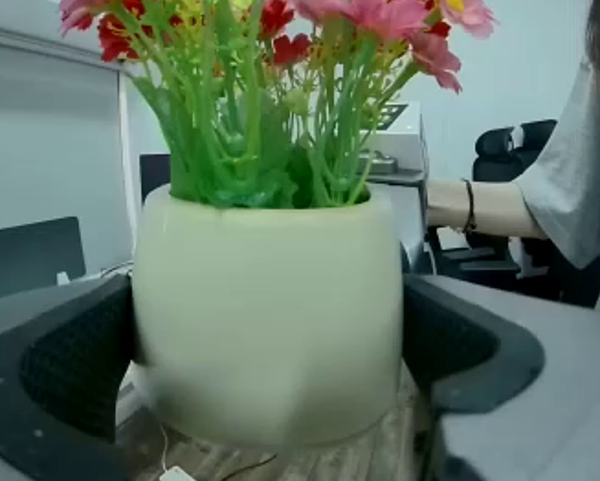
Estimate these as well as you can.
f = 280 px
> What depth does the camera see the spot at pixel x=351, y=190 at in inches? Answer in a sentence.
The depth is 3.6 inches.
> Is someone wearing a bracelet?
Yes, there is a dark band on the person's wrist.
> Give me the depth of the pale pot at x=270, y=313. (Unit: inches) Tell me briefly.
About 2.9 inches from the camera.
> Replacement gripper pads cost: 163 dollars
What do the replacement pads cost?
The replacement gripper pads cost 163 dollars.
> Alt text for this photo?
A gripper's dark jaws on either side of a pale pot of pink and red flowers in an office-like room.
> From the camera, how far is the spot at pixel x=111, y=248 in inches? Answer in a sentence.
It's 45.2 inches away.
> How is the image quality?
Soft and slightly blurry
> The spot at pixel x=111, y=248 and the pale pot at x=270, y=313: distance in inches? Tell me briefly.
Just about 54.1 inches.
